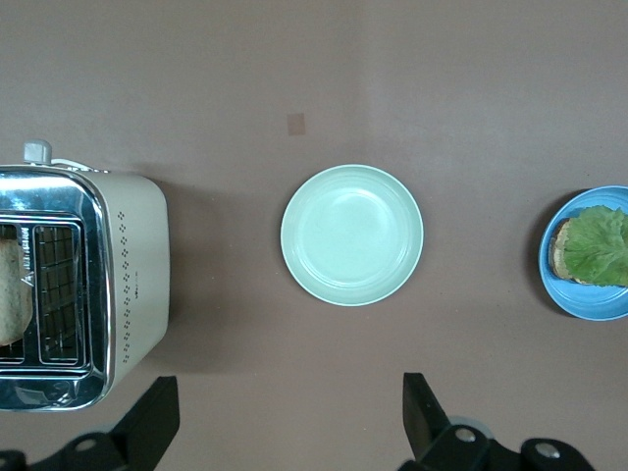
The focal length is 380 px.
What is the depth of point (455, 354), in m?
0.58
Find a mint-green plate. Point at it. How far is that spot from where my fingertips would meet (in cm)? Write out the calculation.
Where the fingertips would meet: pixel (293, 383), depth ~ 16.4 cm
Mint-green plate: pixel (351, 225), depth ~ 54.7 cm
Forward = object depth - fingertip depth = 54.7 - 16.4 = 38.3 cm
Right of the fingertips ~ 6.0 cm
Down from the fingertips ~ -8.3 cm
Distance = sqrt(forward**2 + right**2 + down**2) = sqrt(38.3**2 + 6.0**2 + (-8.3)**2) = 39.6 cm
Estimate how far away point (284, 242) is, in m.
0.53
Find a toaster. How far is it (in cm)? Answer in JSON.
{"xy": [85, 249], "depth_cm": 36.6}
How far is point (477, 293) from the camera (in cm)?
57.2
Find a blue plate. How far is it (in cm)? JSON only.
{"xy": [592, 303], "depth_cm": 56.4}
